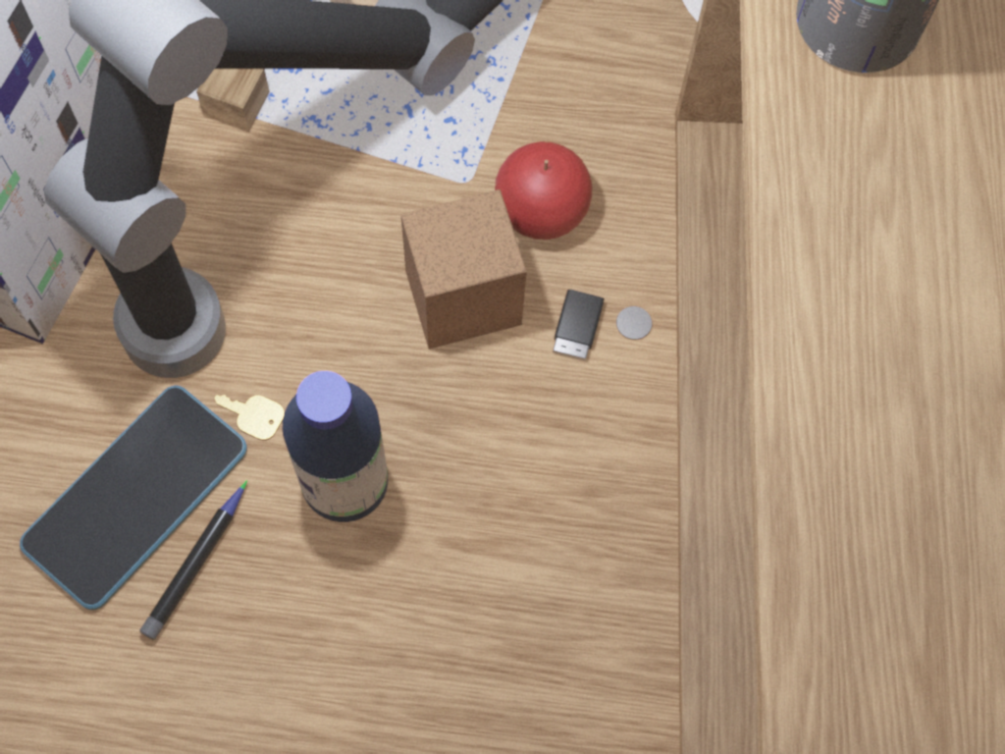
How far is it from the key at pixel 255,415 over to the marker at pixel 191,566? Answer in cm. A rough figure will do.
Approximately 11 cm
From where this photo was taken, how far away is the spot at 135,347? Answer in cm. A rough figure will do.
Approximately 99 cm
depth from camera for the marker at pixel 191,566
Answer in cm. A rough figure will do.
Approximately 97 cm
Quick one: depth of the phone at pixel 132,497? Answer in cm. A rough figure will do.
Approximately 99 cm
